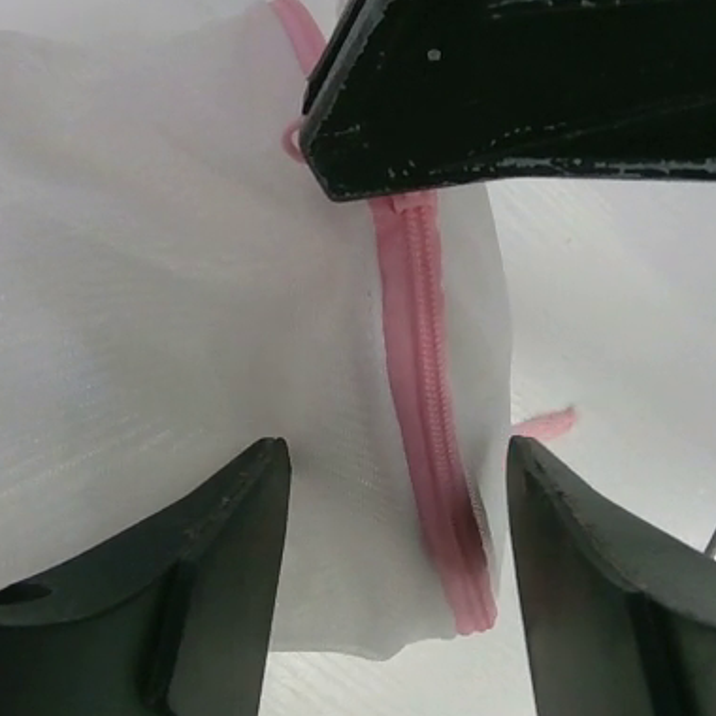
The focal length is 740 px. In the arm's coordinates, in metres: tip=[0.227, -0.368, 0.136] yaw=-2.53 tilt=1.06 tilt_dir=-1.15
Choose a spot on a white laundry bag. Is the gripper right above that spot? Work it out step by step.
White laundry bag: at (68, 277)
Spot straight below the gripper: (289, 467)
Gap right in the picture ≈ -0.076 m
Gap up in the picture ≈ 0.062 m
Picture right, in the arm's axes = (cos(yaw), sin(yaw)) = (cos(-2.53), sin(-2.53)) = (-0.819, -0.574)
Picture up, in the arm's axes = (-sin(yaw), cos(yaw)) = (0.574, -0.819)
Move = gap right * picture right + gap up * picture up = -0.076 * (-0.819, -0.574) + 0.062 * (0.574, -0.819) = (0.098, -0.007) m
Target = tip + move = (0.227, -0.368) + (0.098, -0.007) = (0.325, -0.375) m
Distance to move = sqrt(0.098^2 + (-0.007)^2) = 0.098 m
Lined up (within 0.02 m)? 0.098 >= 0.02, so no
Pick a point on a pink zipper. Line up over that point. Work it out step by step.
Pink zipper: at (404, 219)
Spot straight below the gripper: (289, 467)
Gap right in the picture ≈ -0.005 m (measured parallel to the ground, though from here the point appears right of the landing spot)
Gap up in the picture ≈ 0.041 m
Picture right, in the arm's axes = (cos(yaw), sin(yaw)) = (cos(-2.53), sin(-2.53)) = (-0.819, -0.574)
Picture up, in the arm's axes = (-sin(yaw), cos(yaw)) = (0.574, -0.819)
Move = gap right * picture right + gap up * picture up = -0.005 * (-0.819, -0.574) + 0.041 * (0.574, -0.819) = (0.028, -0.031) m
Target = tip + move = (0.227, -0.368) + (0.028, -0.031) = (0.255, -0.399) m
Distance to move = sqrt(0.028^2 + (-0.031)^2) = 0.042 m
Lined up before the move (within 0.02 m)? 0.042 >= 0.02, so no
